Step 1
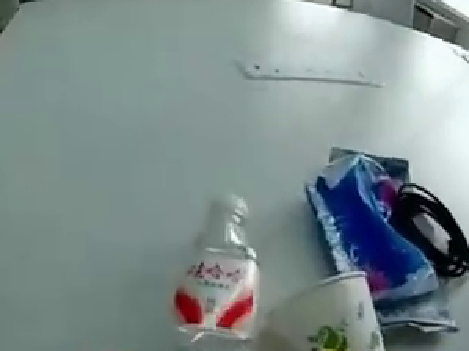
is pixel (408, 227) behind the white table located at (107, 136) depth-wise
Nope
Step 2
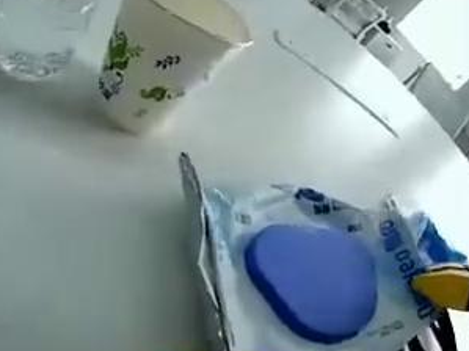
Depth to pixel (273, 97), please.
Approx. 0.322 m
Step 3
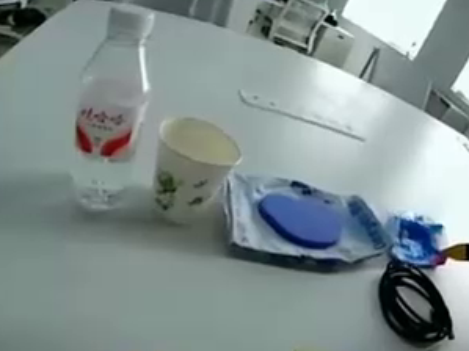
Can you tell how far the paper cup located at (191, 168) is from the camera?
Approx. 0.258 m
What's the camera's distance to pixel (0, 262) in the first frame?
Approx. 0.211 m
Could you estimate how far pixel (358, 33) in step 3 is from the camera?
Approx. 3.709 m
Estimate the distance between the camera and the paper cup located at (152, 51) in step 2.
Approx. 0.144 m
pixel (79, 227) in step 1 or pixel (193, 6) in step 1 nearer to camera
Pixel (79, 227) in step 1
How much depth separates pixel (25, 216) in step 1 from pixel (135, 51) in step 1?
Approx. 0.260 m
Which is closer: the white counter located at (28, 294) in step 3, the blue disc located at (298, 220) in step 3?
The white counter
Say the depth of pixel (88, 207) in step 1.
Approx. 0.267 m
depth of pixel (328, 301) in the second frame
Approx. 0.174 m
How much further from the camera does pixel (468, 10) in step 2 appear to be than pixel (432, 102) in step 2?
Approx. 1.386 m
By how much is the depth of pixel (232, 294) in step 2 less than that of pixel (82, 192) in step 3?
0.117 m
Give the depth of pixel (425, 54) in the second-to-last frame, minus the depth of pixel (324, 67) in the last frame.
2.085 m
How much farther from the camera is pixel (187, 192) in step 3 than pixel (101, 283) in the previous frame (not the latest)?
0.150 m
